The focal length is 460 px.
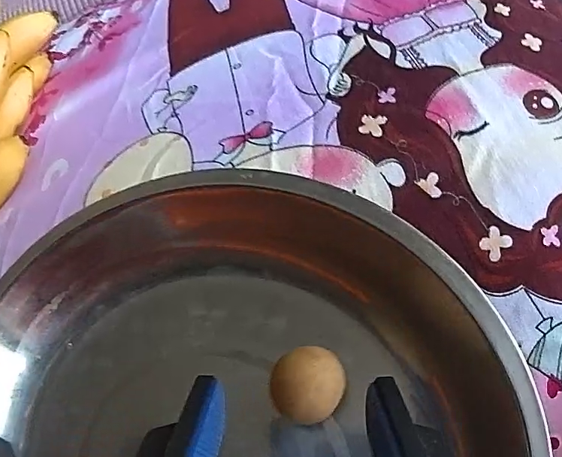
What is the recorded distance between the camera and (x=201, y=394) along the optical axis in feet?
0.340

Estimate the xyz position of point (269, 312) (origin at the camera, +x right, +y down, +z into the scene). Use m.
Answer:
(-0.004, 0.032, 0.174)

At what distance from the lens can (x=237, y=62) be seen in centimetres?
25.1

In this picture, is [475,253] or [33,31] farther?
[33,31]

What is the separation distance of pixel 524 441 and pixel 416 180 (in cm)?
11.0

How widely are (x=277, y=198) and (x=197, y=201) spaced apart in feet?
0.106

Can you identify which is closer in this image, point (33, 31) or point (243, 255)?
point (243, 255)

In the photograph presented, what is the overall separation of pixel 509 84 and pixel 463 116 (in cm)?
3.5

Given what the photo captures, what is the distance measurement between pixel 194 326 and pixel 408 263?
0.286 feet

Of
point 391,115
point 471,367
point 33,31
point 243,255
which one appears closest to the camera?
point 471,367

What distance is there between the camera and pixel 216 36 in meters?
0.268

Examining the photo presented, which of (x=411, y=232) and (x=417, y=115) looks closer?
(x=411, y=232)

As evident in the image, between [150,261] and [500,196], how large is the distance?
146 millimetres

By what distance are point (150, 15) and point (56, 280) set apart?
0.217 metres

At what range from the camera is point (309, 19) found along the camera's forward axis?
256mm

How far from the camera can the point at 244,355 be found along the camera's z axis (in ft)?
0.555

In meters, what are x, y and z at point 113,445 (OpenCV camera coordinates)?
(-0.068, 0.085, 0.161)

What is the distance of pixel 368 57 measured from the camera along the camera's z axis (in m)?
0.228

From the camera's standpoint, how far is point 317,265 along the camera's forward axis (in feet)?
0.559

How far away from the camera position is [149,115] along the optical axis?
245mm

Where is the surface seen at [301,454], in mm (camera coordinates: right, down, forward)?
(7, 78, 147)

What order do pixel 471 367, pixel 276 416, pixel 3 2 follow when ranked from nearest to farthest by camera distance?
1. pixel 471 367
2. pixel 276 416
3. pixel 3 2

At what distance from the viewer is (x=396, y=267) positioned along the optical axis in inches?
5.85
